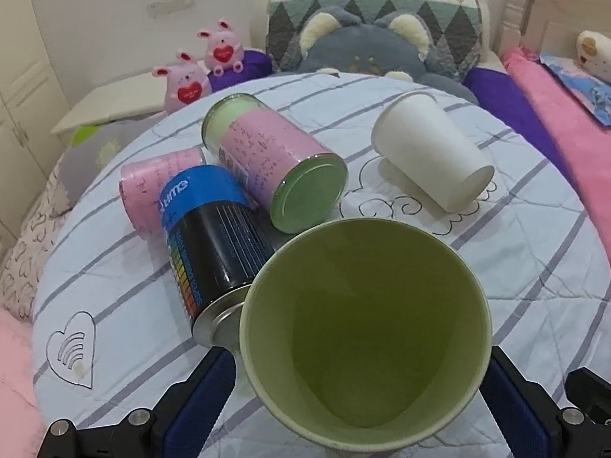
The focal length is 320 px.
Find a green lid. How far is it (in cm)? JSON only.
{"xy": [304, 199], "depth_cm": 21.1}
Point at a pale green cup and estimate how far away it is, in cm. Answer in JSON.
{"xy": [364, 326], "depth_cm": 16.6}
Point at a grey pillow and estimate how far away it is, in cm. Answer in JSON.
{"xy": [88, 155], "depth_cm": 77.4}
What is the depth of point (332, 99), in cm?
34.7
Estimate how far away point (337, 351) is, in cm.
17.7
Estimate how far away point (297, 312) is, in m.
0.128
